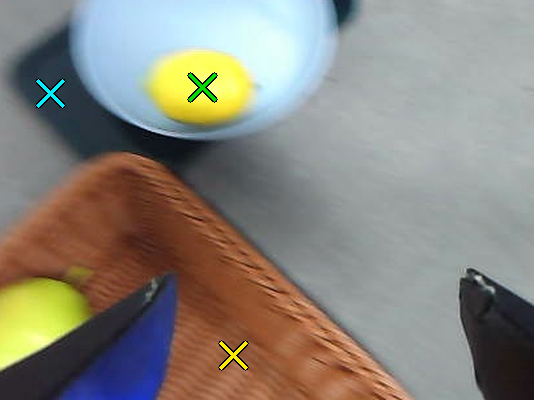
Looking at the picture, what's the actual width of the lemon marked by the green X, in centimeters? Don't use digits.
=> Five centimetres
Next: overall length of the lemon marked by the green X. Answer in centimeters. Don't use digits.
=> Eight centimetres
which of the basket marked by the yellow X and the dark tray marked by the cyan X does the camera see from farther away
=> The dark tray
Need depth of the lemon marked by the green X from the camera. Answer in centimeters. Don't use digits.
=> Forty-three centimetres
